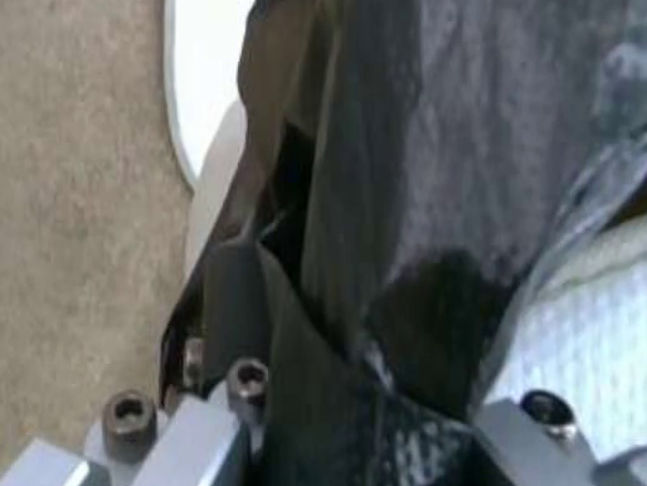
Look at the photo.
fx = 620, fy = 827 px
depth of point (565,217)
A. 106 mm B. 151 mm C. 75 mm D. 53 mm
C. 75 mm
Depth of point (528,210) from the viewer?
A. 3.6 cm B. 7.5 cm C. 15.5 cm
B. 7.5 cm
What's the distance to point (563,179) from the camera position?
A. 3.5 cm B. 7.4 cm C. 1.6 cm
B. 7.4 cm
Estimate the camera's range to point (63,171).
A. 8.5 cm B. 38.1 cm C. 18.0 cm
B. 38.1 cm
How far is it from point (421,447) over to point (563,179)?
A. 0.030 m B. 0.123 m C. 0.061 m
A. 0.030 m
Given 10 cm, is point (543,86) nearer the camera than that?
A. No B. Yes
B. Yes
